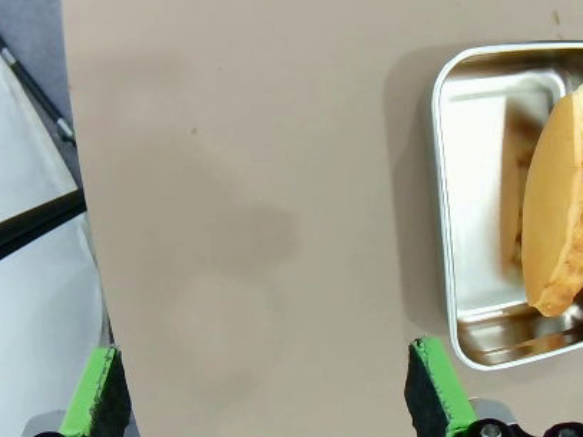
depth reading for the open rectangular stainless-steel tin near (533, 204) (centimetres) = 30
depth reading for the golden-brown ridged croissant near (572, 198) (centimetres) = 25
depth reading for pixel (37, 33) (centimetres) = 113
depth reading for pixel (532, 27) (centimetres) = 30
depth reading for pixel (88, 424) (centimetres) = 10
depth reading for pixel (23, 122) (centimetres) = 109
